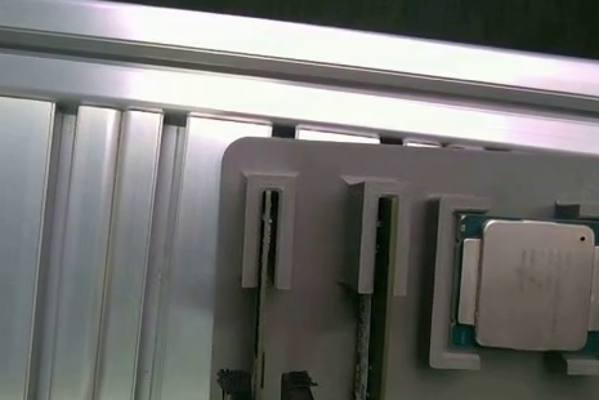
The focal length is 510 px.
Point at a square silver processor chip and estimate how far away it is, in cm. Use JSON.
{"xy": [535, 263], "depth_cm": 16.6}
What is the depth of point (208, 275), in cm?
18.3
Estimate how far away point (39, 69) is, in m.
0.183
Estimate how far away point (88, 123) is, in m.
0.185
